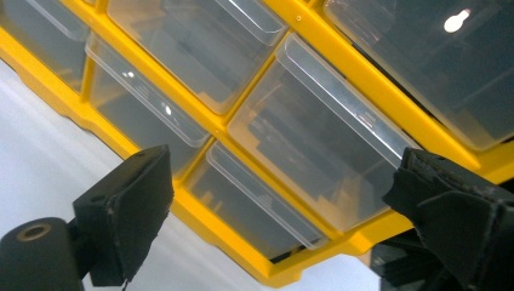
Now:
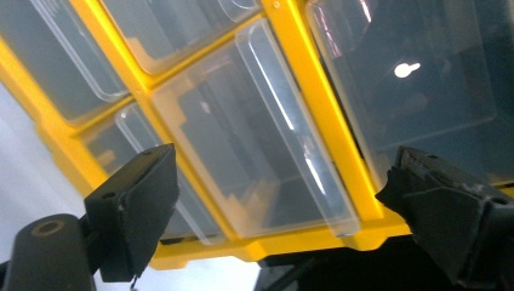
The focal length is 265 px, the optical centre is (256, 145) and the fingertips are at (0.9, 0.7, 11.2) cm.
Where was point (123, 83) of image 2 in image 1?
[203, 128]
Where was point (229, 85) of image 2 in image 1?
[286, 105]
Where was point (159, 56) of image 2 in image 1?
[223, 99]
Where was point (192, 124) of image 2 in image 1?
[266, 144]
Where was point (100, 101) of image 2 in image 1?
[191, 149]
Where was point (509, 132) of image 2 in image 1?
out of view
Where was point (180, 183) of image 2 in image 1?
[271, 197]
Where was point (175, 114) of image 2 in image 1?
[249, 139]
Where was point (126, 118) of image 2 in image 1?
[214, 155]
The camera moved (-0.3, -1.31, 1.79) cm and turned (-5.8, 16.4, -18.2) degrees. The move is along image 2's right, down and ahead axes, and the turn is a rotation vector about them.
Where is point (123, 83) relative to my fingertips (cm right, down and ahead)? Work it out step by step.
Match in image 1: (203, 128)
Lens distortion: small, but there's too little parallax to triangulate reliably
Depth by eye ≈ 15.7 cm
Right of the camera = (x - centre x) · depth / focal length = (123 - 256) · 15.7 / 265 = -7.9 cm
Down from the camera = (y - centre y) · depth / focal length = (83 - 145) · 15.7 / 265 = -3.7 cm
Offset = (right, down, depth) - fingertips = (-7.9, -3.7, 15.7) - (0.9, 0.7, 11.2) = (-8.8, -4.4, 4.5) cm
If I closed now, would that point be between the fingertips? no
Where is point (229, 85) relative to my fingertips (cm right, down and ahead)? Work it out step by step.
Match in image 1: (286, 105)
Lens distortion: small
With the camera's turn undone = (286, 105) rotated by (5.8, -16.4, 18.2) degrees = (226, 77)
Parallax in y = 77 - 85 = -8 px, too small to triangulate
Depth by eye ≈ 13.9 cm
Right of the camera = (x - centre x) · depth / focal length = (229 - 256) · 13.9 / 265 = -1.4 cm
Down from the camera = (y - centre y) · depth / focal length = (85 - 145) · 13.9 / 265 = -3.1 cm
Offset = (right, down, depth) - fingertips = (-1.4, -3.1, 13.9) - (0.9, 0.7, 11.2) = (-2.3, -3.8, 2.7) cm
If I closed now, would that point be between the fingertips? no
